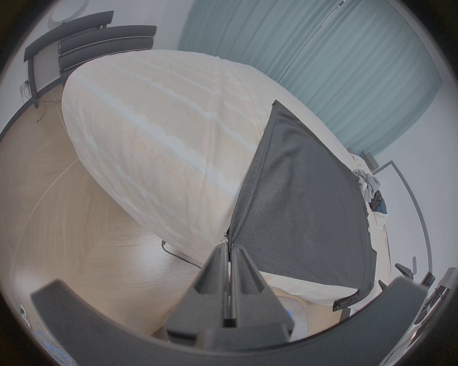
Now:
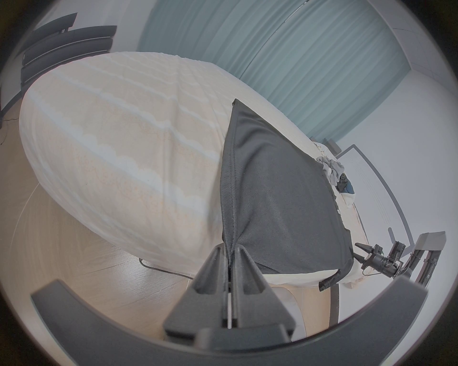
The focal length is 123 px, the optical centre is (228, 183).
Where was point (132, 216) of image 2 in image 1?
[172, 192]
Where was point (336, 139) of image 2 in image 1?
[374, 153]
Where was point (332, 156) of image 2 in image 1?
[368, 171]
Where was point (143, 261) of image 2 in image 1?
[165, 246]
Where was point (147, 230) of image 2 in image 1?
[182, 207]
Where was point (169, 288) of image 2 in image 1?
[184, 276]
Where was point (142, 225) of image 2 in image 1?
[179, 201]
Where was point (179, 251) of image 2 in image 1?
[208, 234]
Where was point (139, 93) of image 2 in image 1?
[186, 86]
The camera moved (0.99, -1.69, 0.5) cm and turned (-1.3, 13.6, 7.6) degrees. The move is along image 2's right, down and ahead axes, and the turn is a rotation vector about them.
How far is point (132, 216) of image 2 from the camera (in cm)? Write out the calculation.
In image 1: (172, 192)
Lens distortion: too large to triangulate
Depth ≈ 10.0 cm
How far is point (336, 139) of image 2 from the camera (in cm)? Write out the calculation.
In image 1: (374, 153)
Lens distortion: too large to triangulate
Depth ≈ 151.0 cm
